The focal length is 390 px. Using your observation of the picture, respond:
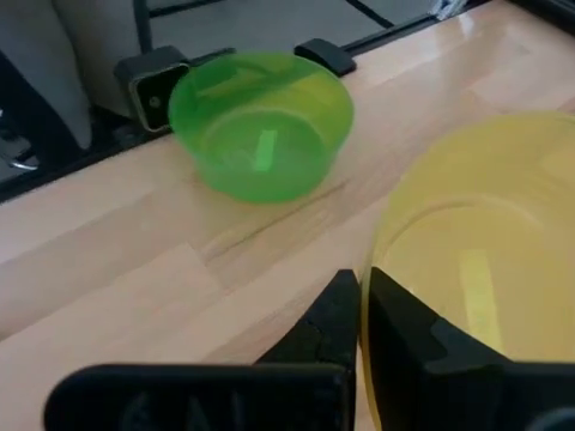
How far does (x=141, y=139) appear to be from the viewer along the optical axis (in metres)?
0.292

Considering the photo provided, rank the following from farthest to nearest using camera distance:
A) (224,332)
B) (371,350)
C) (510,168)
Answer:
(224,332) > (510,168) > (371,350)

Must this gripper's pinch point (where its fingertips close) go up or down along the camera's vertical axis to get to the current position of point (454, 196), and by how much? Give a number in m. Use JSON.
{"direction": "up", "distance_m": 0.026}

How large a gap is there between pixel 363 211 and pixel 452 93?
0.168 meters

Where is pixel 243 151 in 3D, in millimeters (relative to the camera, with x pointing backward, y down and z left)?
(-288, -47, 32)

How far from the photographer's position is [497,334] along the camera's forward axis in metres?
0.135

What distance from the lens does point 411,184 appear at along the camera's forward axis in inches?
4.87

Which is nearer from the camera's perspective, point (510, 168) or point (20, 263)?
point (510, 168)

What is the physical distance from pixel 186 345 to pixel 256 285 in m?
0.050

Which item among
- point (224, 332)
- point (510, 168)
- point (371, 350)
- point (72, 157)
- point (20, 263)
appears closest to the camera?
point (371, 350)

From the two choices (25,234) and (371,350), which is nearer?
(371,350)

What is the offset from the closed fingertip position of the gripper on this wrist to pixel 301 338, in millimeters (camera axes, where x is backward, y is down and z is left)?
(42, 2, 16)

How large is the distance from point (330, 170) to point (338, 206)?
3.3cm

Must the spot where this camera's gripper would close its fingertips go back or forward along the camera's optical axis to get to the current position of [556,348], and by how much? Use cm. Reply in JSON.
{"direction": "forward", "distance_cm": 2.3}

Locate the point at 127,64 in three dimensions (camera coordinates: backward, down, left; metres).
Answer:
(-0.263, -0.100, 0.105)

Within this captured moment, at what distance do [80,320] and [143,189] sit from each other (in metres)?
0.093

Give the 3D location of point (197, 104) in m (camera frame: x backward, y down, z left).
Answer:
(-0.283, -0.079, 0.064)

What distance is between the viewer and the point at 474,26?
422mm

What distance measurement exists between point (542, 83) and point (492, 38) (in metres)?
0.082

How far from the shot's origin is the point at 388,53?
1.252 feet

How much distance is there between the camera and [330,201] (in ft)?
0.877

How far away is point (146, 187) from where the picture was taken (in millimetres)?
271

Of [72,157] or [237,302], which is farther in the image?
[72,157]

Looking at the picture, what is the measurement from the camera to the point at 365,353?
88 millimetres

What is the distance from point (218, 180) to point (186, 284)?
70 millimetres

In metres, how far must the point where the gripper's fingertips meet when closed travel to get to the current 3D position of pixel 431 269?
0.044

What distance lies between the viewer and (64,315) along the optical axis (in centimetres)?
21.7
